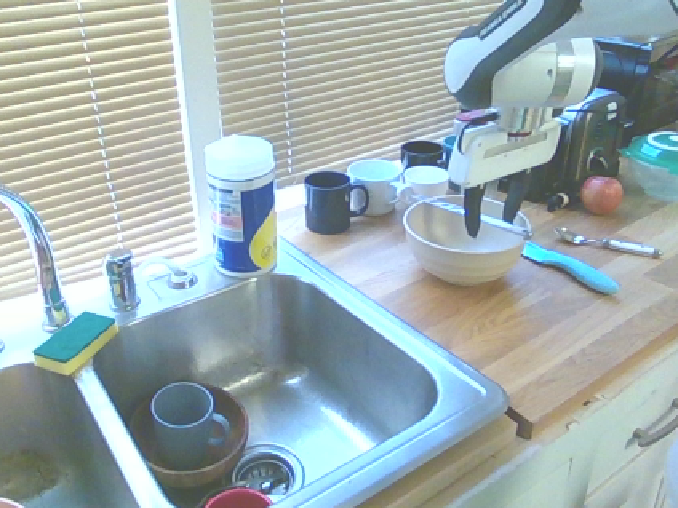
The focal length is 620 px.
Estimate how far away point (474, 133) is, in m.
0.843
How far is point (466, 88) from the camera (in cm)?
72.8
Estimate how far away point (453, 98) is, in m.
0.756
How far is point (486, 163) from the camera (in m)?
0.862
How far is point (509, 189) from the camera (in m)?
0.959
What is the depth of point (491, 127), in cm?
85.9
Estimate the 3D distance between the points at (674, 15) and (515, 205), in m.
0.474
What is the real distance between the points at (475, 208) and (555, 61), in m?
0.256
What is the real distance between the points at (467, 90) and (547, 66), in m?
0.092
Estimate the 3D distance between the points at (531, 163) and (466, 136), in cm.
15.1
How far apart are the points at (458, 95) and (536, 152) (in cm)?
24.9
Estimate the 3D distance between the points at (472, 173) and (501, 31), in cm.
25.1
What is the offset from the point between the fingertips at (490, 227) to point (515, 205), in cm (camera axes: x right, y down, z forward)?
3.8, -3.4, -0.2
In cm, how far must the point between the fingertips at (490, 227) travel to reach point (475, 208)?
7.8
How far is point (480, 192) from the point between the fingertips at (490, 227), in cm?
9.4
